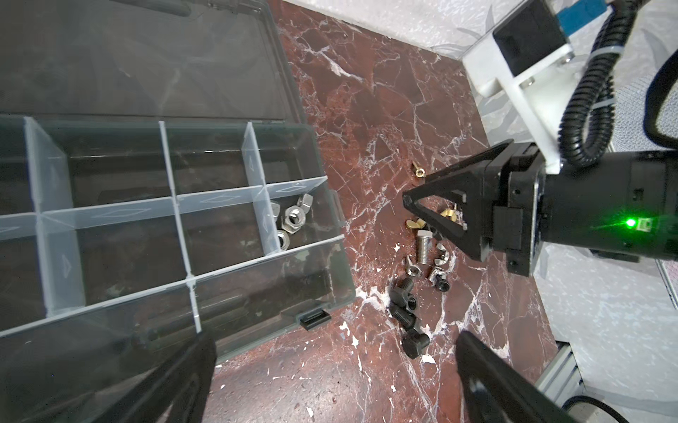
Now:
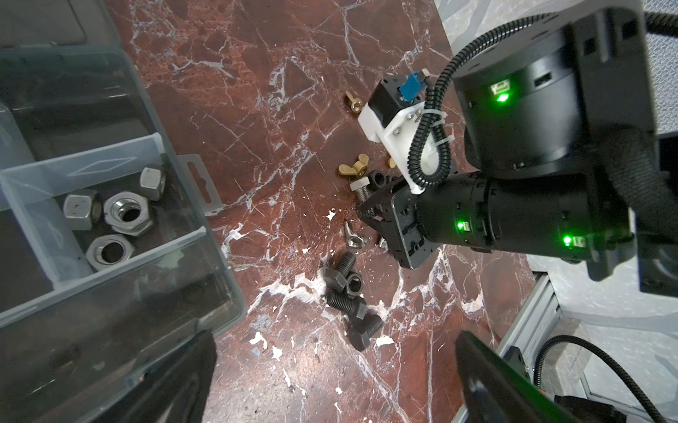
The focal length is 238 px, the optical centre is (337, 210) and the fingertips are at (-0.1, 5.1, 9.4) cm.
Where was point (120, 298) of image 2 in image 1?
[275, 273]
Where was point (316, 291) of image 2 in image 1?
[383, 302]
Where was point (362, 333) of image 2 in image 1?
[417, 342]
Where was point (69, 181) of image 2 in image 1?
[274, 194]
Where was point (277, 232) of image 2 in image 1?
[362, 251]
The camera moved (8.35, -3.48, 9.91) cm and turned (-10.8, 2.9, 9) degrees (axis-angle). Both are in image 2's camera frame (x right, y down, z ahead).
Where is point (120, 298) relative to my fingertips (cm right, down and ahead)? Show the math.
Match in image 1: (275, 273)
Lens distortion: small
Without the rotation = (275, 273) rotated by (10.8, -2.9, -9) degrees = (271, 237)
Parallax in x = 271 - 120 = 151 px
Pixels from centre = 271 - 337 = -66 px
Depth = (focal length * move right - pixels from centre * move ahead) / parallax = (238 * 8.35 - (-66) * 9.91) / 151 = (1987.3 - (-654.06)) / 151 = 2641.36 / 151 = 17.5 cm
Right of the camera: about -16.0 cm
Down from the camera: about 6.1 cm
From the fingertips = (right, down, depth) - fingertips = (-16.0, 6.1, 17.5) - (-0.1, 5.1, 9.4) = (-15.9, 1.0, 8.1) cm
Between the fingers? no
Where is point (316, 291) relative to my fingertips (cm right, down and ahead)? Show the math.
Match in image 1: (383, 302)
Lens distortion: small
Without the rotation = (383, 302) rotated by (10.8, -2.9, -9) degrees = (378, 246)
Parallax in x = 378 - 316 = 62 px
Pixels from centre = 378 - 337 = 41 px
Depth = (focal length * move right - pixels from centre * move ahead) / parallax = (238 * 8.35 - 41 * 9.91) / 62 = (1987.3 - 406.31) / 62 = 1580.99 / 62 = 25.5 cm
Right of the camera: about -2.3 cm
Down from the camera: about 8.1 cm
From the fingertips = (right, down, depth) - fingertips = (-2.3, 8.1, 25.5) - (-0.1, 5.1, 9.4) = (-2.2, 3.0, 16.1) cm
Between the fingers? no
